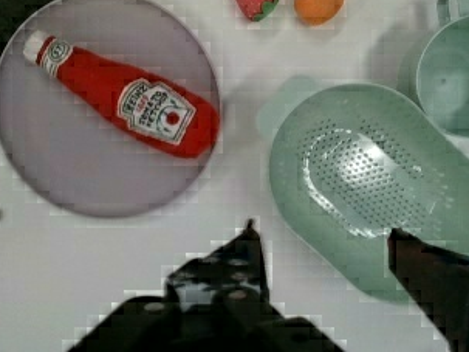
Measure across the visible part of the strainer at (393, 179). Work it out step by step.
True size: about 17.9 cm
Endpoints: (320, 253), (442, 131)
Size in pixels = sqrt((442 - 320)^2 + (253 - 131)^2) = 173 px
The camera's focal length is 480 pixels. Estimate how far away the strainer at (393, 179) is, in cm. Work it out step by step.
Depth = focal length * true size / size in pixels = 480 * 17.9 / 173 = 49.7 cm
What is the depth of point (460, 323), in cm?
13.0
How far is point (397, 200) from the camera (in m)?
0.537
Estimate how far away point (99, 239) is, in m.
0.555
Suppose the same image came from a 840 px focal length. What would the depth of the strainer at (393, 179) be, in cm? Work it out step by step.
Depth = focal length * true size / size in pixels = 840 * 17.9 / 173 = 86.9 cm
